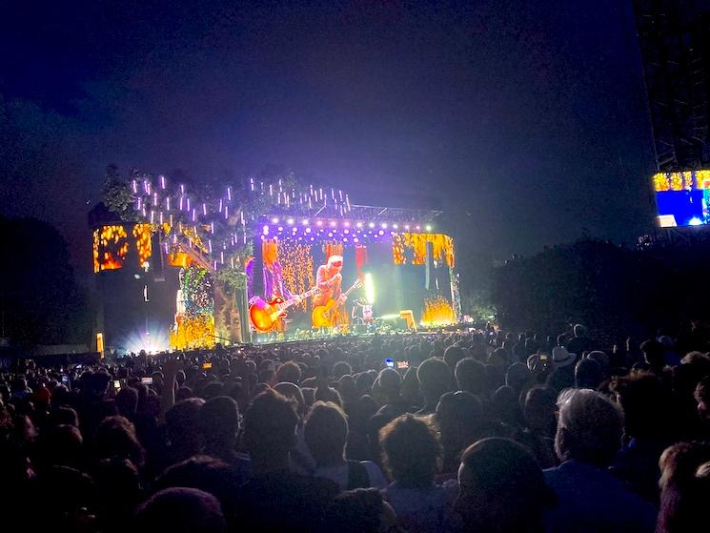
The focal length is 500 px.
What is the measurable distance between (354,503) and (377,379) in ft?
11.5

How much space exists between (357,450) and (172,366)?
324 centimetres

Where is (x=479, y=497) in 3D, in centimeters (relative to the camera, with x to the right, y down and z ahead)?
(54, 99, 212)

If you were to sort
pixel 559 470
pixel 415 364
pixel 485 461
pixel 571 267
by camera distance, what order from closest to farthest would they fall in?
pixel 485 461 → pixel 559 470 → pixel 415 364 → pixel 571 267

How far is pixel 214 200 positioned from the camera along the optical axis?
92.1ft

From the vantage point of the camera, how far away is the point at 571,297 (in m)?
17.3

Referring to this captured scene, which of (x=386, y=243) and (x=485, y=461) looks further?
(x=386, y=243)

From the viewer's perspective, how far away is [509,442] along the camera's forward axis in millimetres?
2203

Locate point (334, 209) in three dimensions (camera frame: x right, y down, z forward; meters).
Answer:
(-1.44, -3.93, 34.03)

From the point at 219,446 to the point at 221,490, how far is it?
0.95m

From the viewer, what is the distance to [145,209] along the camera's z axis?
26.3 metres

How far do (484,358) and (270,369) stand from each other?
3.99 meters

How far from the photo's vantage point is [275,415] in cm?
295

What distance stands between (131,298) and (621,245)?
33854mm

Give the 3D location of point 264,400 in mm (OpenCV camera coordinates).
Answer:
(-548, 813, 2998)

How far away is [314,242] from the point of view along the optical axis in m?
34.5

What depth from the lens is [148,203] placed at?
26.3 meters

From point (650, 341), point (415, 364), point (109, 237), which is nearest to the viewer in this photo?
point (650, 341)

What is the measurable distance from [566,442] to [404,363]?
292 inches

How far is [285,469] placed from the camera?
95.8 inches

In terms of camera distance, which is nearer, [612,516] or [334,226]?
[612,516]

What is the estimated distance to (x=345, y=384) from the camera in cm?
592
